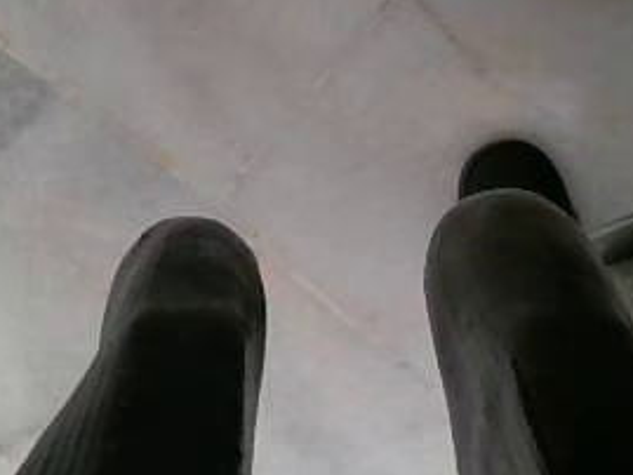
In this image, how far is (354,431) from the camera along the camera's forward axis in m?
0.67

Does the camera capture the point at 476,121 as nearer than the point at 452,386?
No

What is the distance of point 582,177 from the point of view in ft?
2.05

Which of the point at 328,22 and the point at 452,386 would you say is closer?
the point at 452,386

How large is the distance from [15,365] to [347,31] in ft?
1.09

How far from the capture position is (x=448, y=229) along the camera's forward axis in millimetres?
101

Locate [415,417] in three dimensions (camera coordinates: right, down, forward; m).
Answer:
(0.067, 0.123, 0.665)

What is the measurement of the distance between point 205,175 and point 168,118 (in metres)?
0.05

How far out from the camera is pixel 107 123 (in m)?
0.65

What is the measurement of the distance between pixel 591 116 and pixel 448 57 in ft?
0.32

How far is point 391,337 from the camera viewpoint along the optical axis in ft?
2.15

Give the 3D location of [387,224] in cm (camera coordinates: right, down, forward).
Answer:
(4.6, -0.9, 64.3)

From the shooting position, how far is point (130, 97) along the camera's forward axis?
0.65 m

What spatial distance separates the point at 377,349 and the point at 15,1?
34.1 cm

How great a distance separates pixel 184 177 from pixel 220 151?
0.03 metres

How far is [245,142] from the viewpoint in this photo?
642 millimetres

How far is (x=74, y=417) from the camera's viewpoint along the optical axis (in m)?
0.07

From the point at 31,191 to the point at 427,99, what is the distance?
0.28 meters

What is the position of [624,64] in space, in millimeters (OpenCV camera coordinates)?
(194, -110, 612)

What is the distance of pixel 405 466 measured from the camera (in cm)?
67.2
